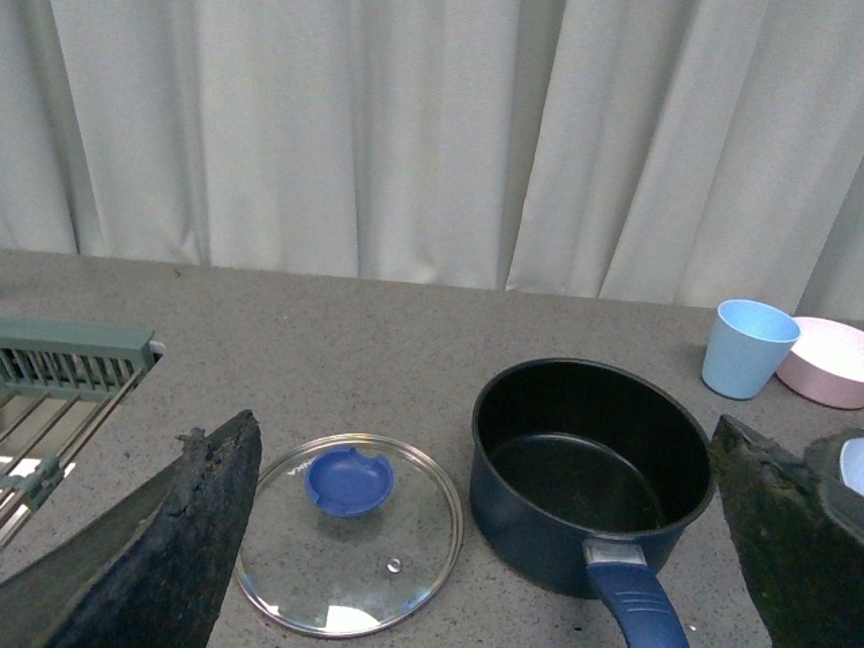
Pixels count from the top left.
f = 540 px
- my fingertips and the pot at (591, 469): how far apart in metres? Just the number.
= 0.384
